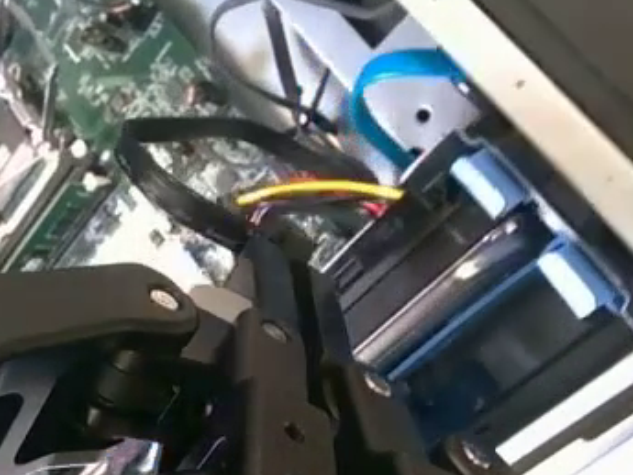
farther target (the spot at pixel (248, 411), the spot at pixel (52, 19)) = The spot at pixel (52, 19).
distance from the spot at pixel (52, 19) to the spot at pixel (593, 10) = 14.1 inches.
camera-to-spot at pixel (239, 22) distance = 15.3 inches.
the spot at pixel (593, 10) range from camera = 6.2 inches.
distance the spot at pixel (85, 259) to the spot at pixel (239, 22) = 6.3 inches.
